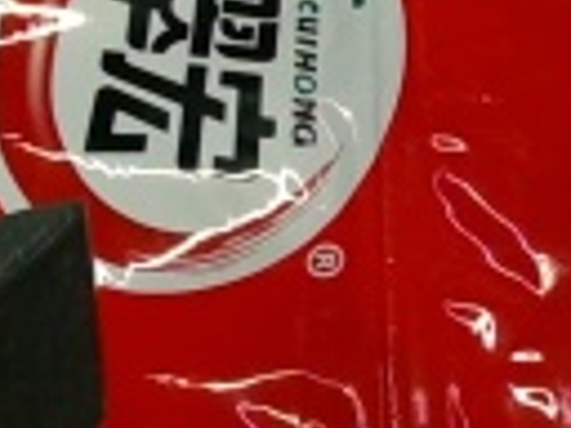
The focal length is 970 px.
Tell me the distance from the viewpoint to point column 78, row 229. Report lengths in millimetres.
91 millimetres
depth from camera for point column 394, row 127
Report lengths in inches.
5.6 inches
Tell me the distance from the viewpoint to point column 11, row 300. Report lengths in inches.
3.1 inches
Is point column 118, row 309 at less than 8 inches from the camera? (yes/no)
Yes
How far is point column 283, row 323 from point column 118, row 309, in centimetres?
2.2 centimetres
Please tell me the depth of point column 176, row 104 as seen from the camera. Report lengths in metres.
0.149 metres
